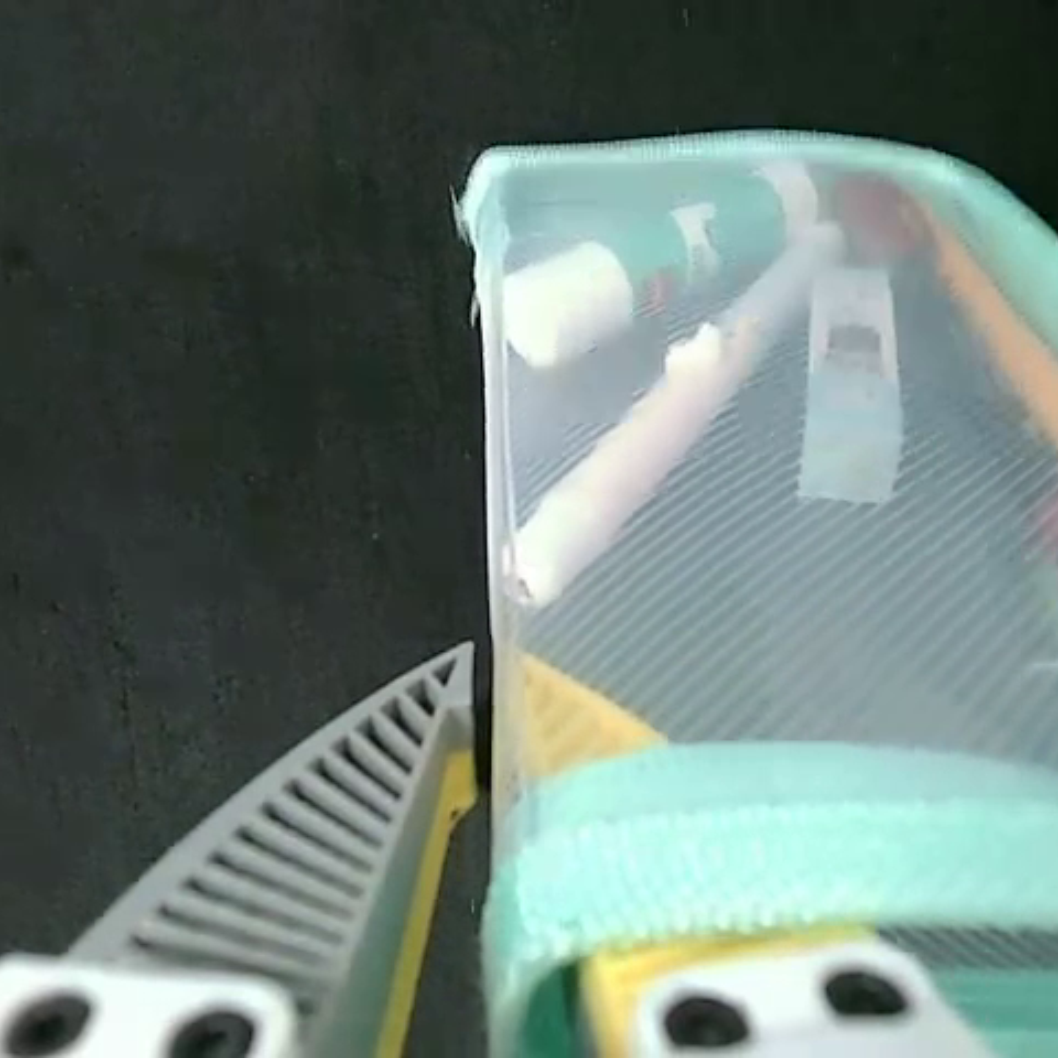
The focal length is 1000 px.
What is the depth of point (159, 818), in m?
0.289
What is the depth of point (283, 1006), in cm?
7.3
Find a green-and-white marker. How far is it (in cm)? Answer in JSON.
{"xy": [629, 265], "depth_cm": 24.1}
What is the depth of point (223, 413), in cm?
27.6
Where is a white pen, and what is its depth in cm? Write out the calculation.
Pixel: (651, 430)
Edges: (647, 390), (701, 436)
Span in pixels = √((701 − 647)² + (436 − 390)²) = 71 px
Real span ≈ 1.6 cm
Depth = focal length × real span ÷ span in pixels = 1000 × 1.6 ÷ 71 = 22.5 cm
